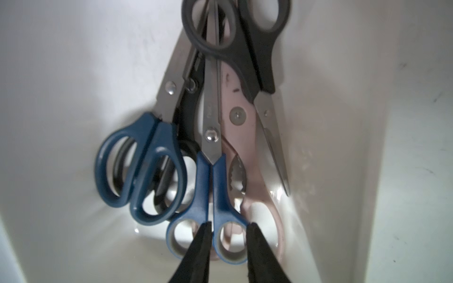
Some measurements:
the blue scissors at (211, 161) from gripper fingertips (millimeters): 40
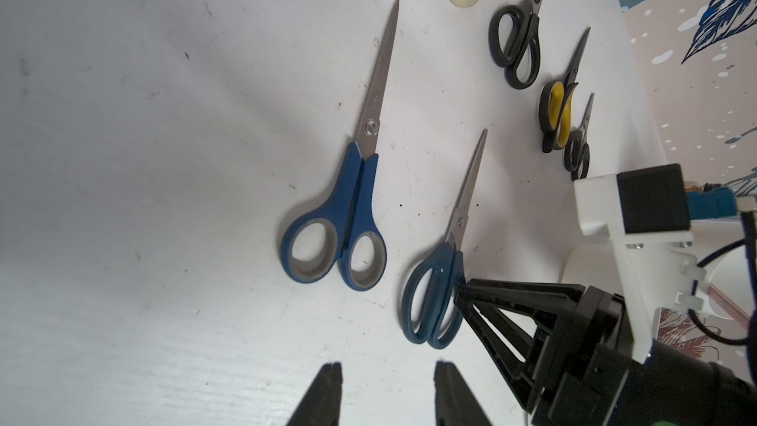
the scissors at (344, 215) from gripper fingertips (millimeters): 90
